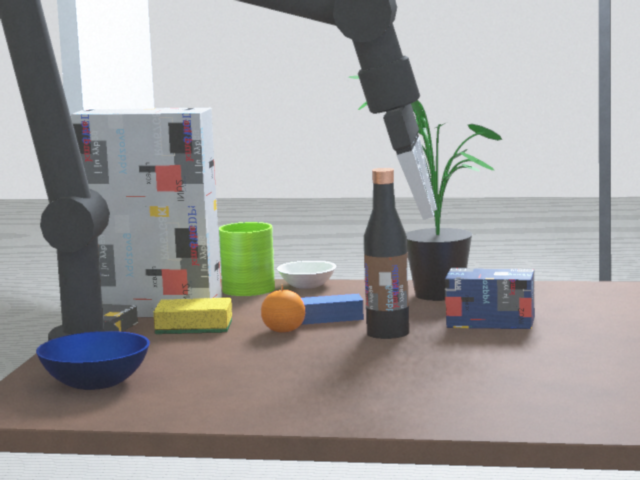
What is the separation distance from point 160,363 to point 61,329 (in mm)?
157

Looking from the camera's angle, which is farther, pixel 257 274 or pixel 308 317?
pixel 257 274

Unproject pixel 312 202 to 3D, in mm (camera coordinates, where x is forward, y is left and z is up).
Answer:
(6878, 33, 163)

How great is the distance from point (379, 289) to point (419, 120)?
0.30 meters

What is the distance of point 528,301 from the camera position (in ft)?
7.18

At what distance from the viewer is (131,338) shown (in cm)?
207.0

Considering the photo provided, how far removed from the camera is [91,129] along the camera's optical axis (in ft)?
7.55

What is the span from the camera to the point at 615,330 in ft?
7.13

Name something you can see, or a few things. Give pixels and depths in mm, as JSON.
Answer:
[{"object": "box", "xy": [153, 202], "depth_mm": 2303}, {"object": "bottle", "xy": [385, 263], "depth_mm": 2154}]

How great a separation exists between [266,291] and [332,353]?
36.5 centimetres

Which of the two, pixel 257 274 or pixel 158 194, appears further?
pixel 257 274

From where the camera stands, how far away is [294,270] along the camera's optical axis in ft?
8.29

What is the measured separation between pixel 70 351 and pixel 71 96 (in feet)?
7.14

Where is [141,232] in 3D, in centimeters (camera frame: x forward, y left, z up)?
(231.7, 26.1, 1.1)

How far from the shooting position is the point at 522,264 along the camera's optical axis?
5557mm

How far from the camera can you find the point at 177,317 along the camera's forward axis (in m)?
2.24

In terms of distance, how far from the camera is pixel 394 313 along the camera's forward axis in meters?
2.17

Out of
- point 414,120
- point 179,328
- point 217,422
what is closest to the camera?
point 217,422
